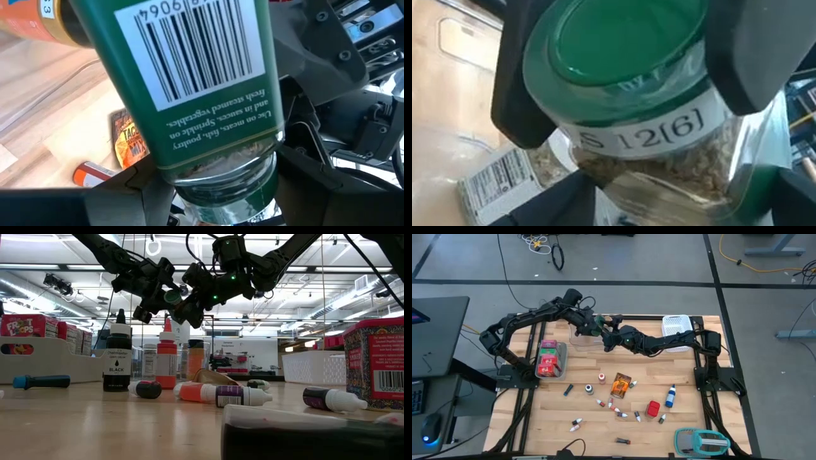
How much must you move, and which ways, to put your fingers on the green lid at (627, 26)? 15 millimeters left, 46 millimeters up and 24 millimeters back, relative to the hand.
